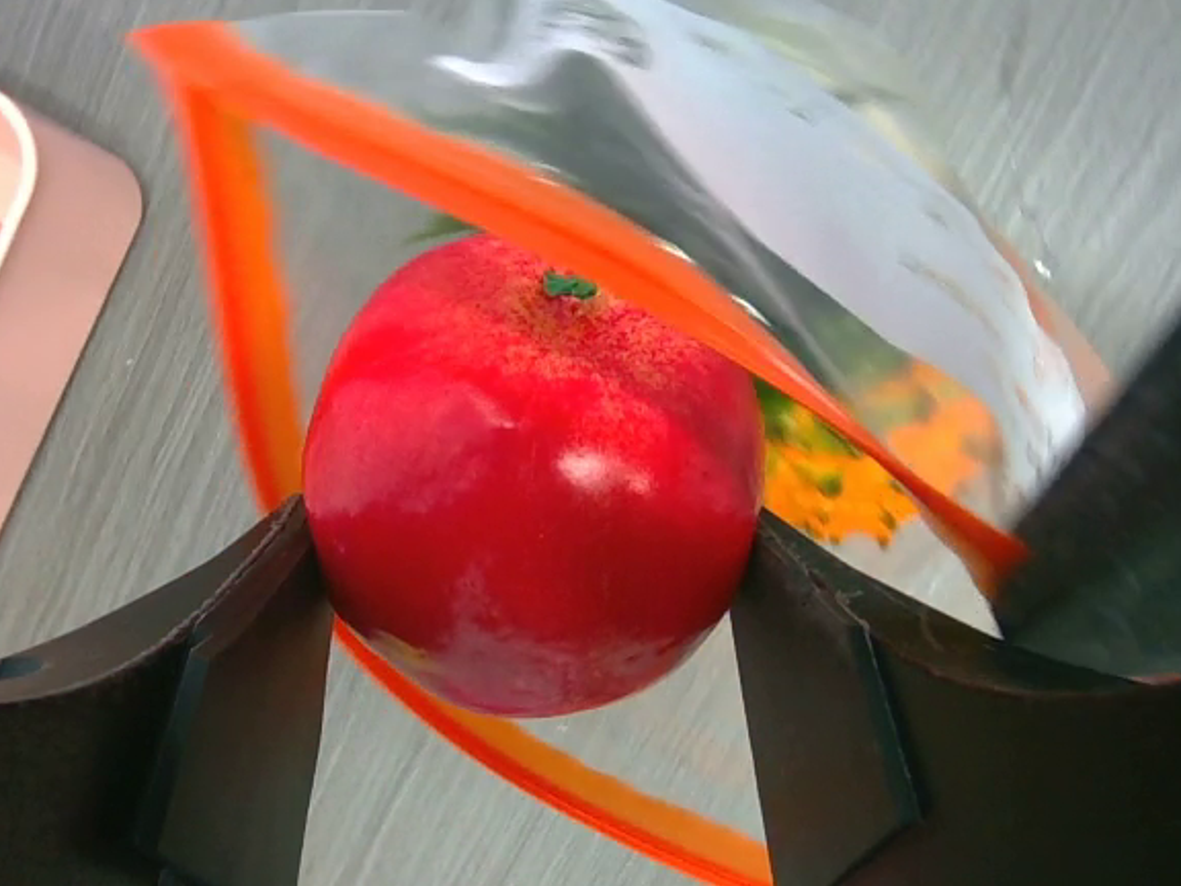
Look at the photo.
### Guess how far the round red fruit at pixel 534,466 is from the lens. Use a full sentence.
The estimated depth of the round red fruit at pixel 534,466 from the camera is 10.4 centimetres.

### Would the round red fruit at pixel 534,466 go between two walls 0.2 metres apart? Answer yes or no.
yes

